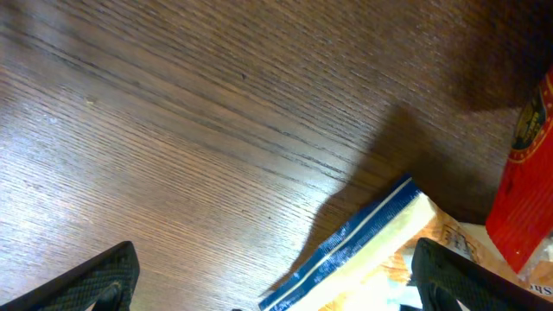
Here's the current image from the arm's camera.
Depth check: which is nearer the camera, the spot at pixel x=312, y=50 or the spot at pixel x=308, y=257?
Between the spot at pixel x=312, y=50 and the spot at pixel x=308, y=257, the one that comes first in depth is the spot at pixel x=312, y=50.
Which of the spot at pixel x=182, y=245 and the spot at pixel x=241, y=56 is the camera farther from?
Of the spot at pixel x=182, y=245 and the spot at pixel x=241, y=56, the more remote from the camera is the spot at pixel x=182, y=245.
What's the range from the camera to the spot at pixel x=140, y=61?
The depth of the spot at pixel x=140, y=61 is 10.6 cm.
Measure the spot at pixel x=140, y=61 to the spot at pixel x=182, y=245, straight line.
The distance separating the spot at pixel x=140, y=61 and the spot at pixel x=182, y=245 is roughly 10.3 cm.
Verify: the spot at pixel x=498, y=147 has smaller depth from the camera than the spot at pixel x=443, y=295.
No
